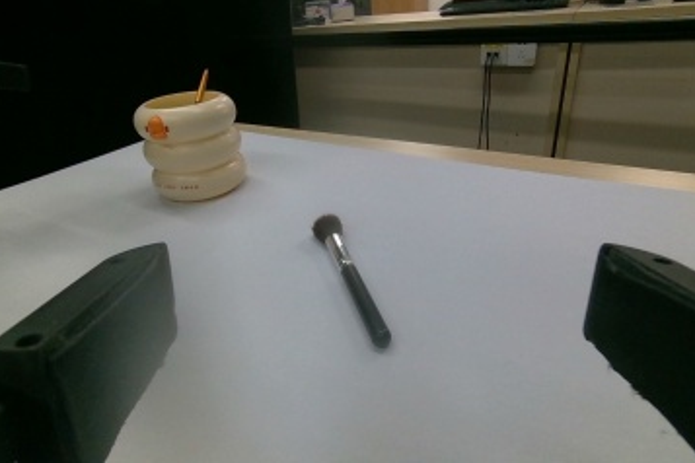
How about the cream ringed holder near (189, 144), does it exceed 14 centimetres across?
no
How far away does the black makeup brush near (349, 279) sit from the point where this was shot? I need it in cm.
Depth: 28.9 centimetres.
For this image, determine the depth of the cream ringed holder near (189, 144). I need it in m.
Approximately 0.416 metres.
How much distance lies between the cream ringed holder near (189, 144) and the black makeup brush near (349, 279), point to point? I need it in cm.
Looks like 23.2 centimetres.
